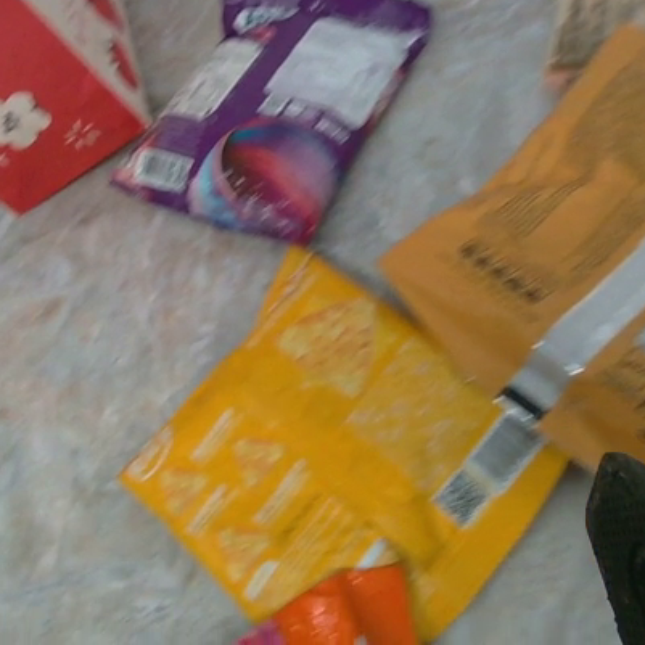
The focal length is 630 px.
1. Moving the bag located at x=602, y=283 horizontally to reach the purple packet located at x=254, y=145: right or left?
left
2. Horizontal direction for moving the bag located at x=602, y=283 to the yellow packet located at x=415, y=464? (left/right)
left
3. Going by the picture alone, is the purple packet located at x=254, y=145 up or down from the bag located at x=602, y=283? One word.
up
